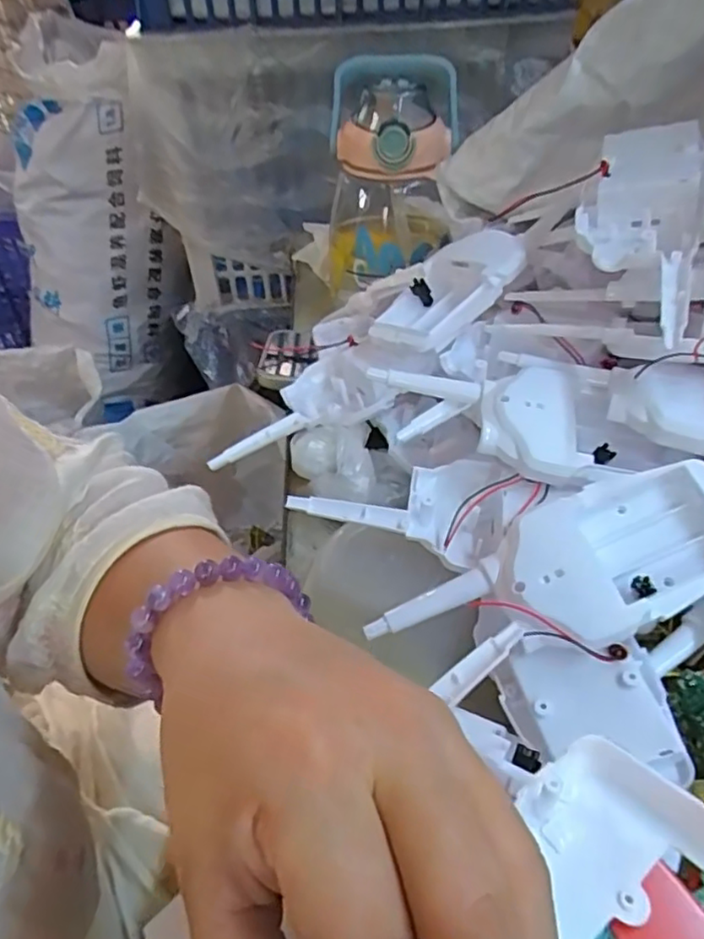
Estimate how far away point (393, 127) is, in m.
0.475
